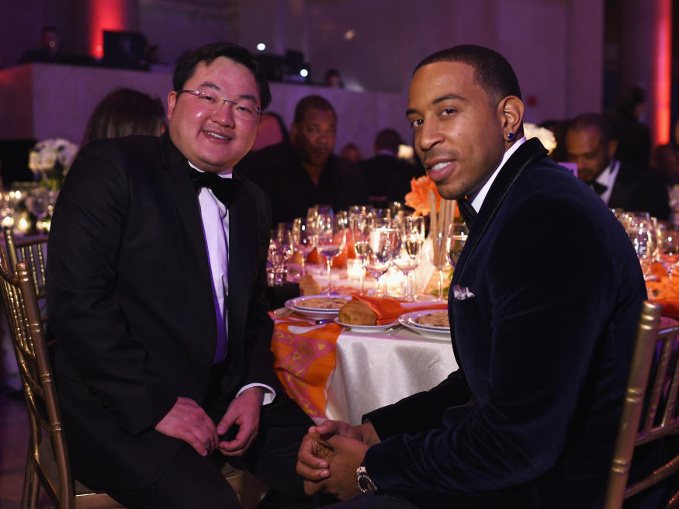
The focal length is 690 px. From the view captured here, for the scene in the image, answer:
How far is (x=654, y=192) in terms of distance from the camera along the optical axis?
437 cm

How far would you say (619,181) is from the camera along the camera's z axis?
14.3 feet

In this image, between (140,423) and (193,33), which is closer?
(140,423)

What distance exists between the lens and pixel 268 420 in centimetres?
215

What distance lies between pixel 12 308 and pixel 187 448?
68 centimetres

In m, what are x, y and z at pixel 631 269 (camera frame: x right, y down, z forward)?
(0.53, 0.03, 1.27)

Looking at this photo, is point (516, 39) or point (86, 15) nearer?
point (86, 15)

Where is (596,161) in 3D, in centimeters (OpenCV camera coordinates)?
(157, -57, 423)

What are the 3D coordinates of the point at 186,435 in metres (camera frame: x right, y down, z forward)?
(-0.40, 0.47, 1.77)

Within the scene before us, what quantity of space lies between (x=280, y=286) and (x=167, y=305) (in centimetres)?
75

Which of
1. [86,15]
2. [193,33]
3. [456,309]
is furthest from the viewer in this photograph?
[193,33]

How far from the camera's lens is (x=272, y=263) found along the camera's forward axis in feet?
9.11

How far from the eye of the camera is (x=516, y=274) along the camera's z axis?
117cm

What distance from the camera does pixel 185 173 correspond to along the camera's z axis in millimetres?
1980

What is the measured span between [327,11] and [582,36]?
218 inches

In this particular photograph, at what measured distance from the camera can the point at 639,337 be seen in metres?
1.14

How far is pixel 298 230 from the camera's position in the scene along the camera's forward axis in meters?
3.08

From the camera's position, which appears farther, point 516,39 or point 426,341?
point 516,39

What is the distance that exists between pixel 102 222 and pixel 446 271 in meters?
1.36

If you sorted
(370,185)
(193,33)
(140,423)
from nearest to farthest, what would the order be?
(140,423) < (370,185) < (193,33)

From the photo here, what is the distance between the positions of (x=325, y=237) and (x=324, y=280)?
279 millimetres

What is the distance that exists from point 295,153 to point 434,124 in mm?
3645

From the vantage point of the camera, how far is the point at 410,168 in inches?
287
